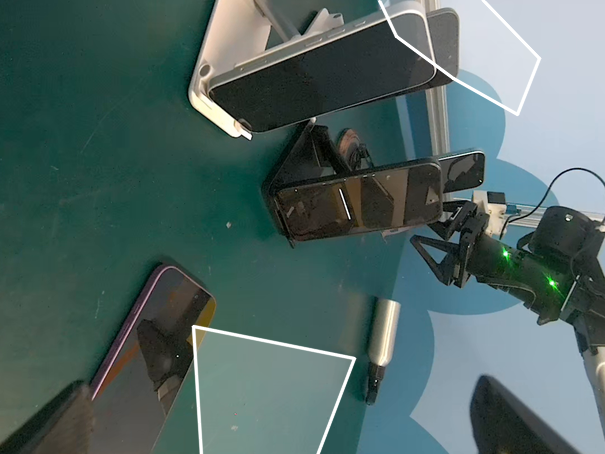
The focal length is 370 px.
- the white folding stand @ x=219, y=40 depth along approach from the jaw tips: 0.226 m
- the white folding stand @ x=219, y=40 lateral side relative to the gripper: Left
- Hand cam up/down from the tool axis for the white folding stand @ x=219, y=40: Up
